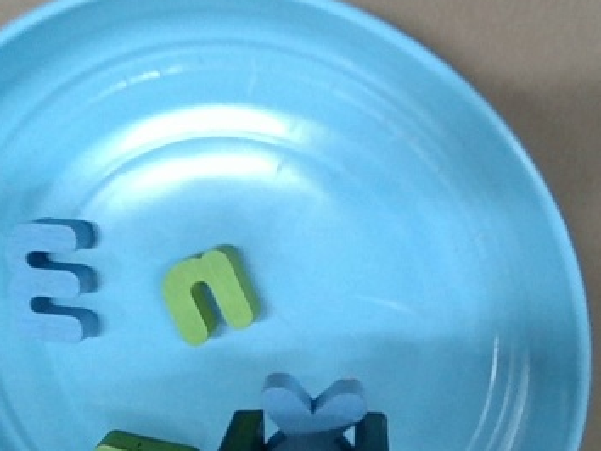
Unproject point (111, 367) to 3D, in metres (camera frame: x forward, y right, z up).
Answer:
(0.207, -0.058, -0.044)

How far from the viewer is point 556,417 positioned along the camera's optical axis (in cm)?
16.7

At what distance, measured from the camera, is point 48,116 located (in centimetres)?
19.0

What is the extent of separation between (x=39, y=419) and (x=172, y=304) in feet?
0.22

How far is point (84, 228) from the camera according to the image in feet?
0.65

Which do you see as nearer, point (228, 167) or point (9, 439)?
point (228, 167)

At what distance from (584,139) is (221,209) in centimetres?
10.3

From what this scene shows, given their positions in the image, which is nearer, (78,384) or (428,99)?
(428,99)

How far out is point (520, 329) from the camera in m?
0.17

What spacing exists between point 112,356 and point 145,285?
2.6cm

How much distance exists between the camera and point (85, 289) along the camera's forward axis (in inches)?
7.88

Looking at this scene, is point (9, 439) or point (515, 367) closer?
point (515, 367)

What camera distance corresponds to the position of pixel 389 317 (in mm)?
187

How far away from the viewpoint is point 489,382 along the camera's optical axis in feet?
0.59

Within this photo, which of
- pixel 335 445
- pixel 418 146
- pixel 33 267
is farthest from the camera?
pixel 33 267

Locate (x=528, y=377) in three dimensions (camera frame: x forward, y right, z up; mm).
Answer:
(174, 62, -41)

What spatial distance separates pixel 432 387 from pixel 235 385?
2.33 inches

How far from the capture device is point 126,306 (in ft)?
0.66

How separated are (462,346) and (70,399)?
0.12 m

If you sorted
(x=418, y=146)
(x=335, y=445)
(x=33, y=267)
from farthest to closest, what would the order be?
(x=33, y=267)
(x=418, y=146)
(x=335, y=445)

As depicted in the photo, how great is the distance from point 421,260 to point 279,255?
1.60 inches

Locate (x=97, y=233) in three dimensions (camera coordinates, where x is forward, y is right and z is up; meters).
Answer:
(0.199, -0.060, -0.002)

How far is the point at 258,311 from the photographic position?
7.53 inches
